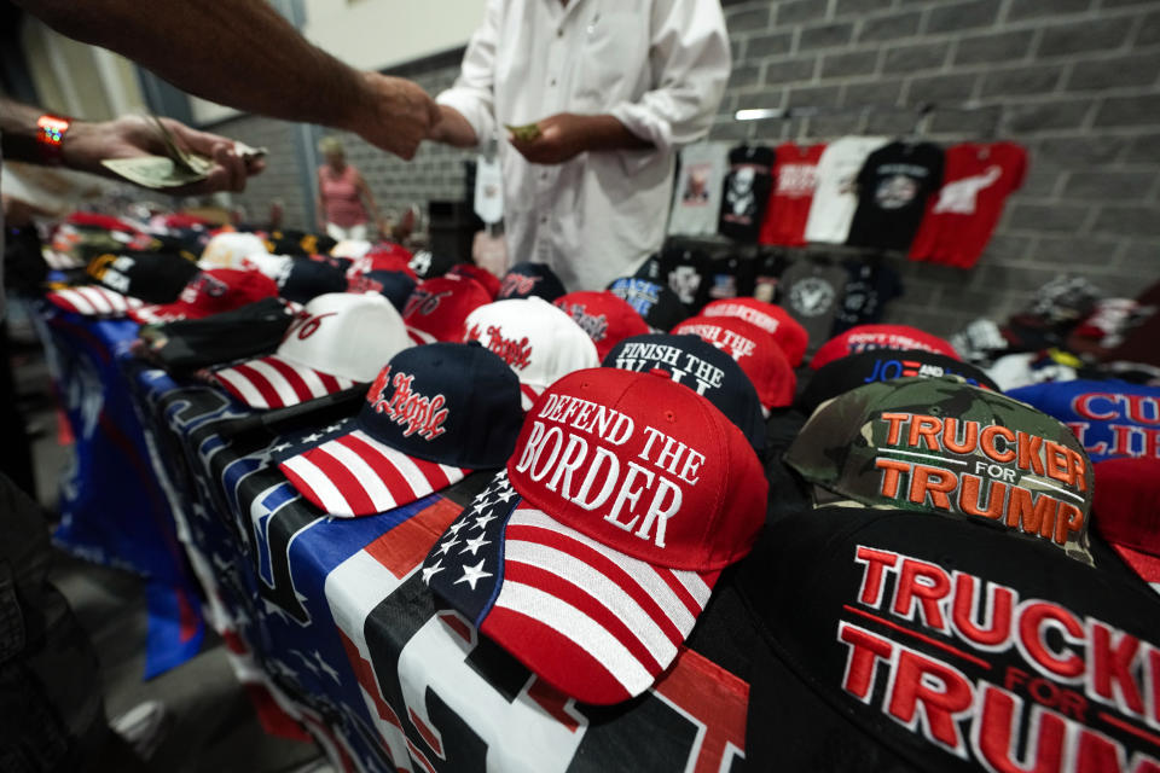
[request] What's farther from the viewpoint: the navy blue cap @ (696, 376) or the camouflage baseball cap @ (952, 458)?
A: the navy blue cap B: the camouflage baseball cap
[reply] A: the navy blue cap
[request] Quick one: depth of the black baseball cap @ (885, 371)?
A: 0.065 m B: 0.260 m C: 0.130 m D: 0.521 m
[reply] D: 0.521 m
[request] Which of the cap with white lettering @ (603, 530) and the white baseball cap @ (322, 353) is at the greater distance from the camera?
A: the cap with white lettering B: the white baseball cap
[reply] B: the white baseball cap
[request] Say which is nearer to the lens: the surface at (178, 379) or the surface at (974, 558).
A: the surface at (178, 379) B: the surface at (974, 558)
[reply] B: the surface at (974, 558)
